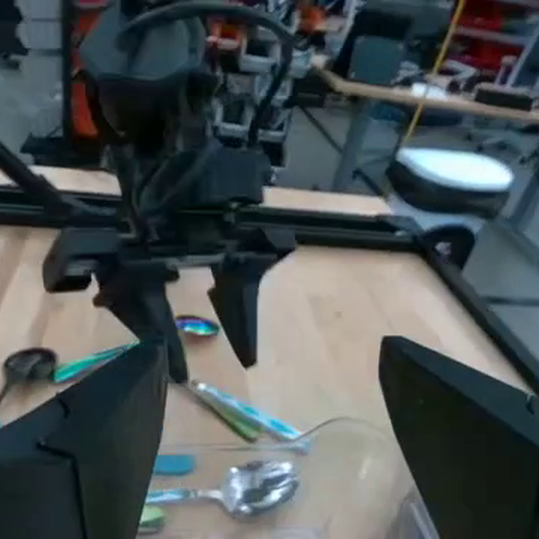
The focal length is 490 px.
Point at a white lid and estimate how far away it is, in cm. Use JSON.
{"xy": [464, 171], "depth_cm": 183.7}
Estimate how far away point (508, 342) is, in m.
0.535
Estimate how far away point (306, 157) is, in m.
3.260
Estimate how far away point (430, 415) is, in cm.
8.4
